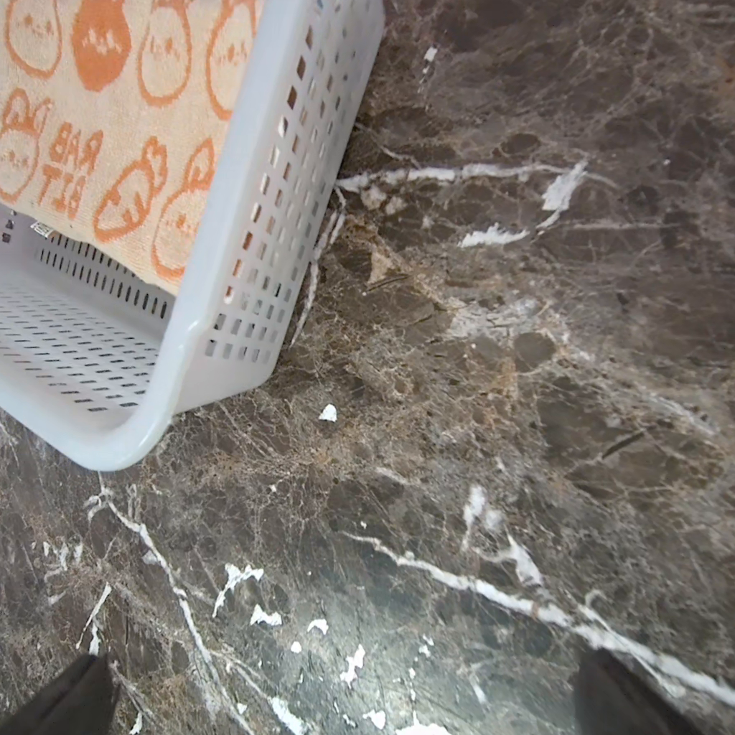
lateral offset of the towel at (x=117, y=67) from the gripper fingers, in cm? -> Best guess: 12.4 cm left.
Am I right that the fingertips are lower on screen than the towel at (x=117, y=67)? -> Yes.
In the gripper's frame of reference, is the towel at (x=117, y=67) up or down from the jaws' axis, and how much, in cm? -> You'd move 12.5 cm up.
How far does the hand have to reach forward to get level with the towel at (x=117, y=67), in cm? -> About 26.4 cm.
